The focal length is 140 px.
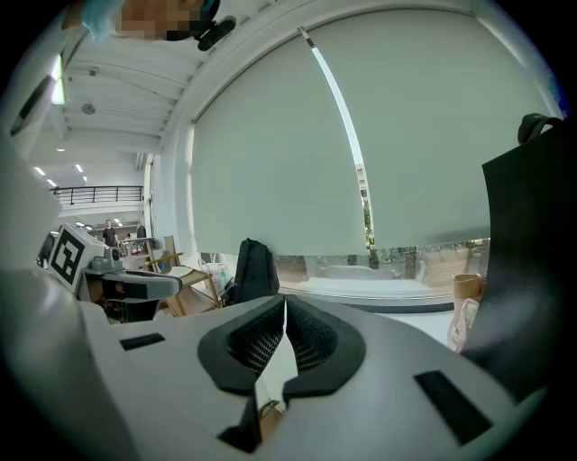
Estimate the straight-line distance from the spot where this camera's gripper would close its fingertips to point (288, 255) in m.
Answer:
0.72

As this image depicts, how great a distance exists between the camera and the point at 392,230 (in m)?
0.50

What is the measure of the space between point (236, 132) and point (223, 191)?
1.673ft

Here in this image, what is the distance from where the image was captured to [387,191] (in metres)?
0.50

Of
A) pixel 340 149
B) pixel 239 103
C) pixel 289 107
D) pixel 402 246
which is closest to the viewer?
pixel 402 246

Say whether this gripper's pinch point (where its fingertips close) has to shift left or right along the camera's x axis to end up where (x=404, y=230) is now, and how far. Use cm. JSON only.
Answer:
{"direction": "right", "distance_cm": 49.5}

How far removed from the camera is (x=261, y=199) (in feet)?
2.87

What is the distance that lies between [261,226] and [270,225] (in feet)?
0.22

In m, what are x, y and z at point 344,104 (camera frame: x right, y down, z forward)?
(0.293, -0.639, 0.540)

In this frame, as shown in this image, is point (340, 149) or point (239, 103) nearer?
point (340, 149)

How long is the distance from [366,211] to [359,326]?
62.5 centimetres

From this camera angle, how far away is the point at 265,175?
2.767ft

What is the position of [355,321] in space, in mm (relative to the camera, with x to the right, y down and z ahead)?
(35, 50, 59)

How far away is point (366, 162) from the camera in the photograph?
1.751 ft

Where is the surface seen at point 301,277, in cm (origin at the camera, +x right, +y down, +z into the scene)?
(9.9, 40.7, 103.4)

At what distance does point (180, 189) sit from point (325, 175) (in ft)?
5.36

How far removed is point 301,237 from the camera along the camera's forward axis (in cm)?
76.3

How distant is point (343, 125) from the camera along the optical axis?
0.57 metres

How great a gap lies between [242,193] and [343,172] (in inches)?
27.89

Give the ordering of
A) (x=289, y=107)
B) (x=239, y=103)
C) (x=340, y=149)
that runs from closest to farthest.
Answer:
1. (x=340, y=149)
2. (x=289, y=107)
3. (x=239, y=103)

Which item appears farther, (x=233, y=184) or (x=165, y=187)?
(x=165, y=187)

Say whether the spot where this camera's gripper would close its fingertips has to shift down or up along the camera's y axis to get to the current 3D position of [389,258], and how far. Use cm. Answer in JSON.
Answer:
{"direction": "down", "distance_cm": 19.2}

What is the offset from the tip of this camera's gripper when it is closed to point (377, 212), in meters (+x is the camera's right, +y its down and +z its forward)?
(0.393, -0.116, 0.425)

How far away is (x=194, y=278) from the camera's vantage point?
73.1 cm

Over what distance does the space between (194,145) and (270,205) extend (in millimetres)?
1512

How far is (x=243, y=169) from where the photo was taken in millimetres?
937

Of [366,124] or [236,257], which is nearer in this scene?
[366,124]
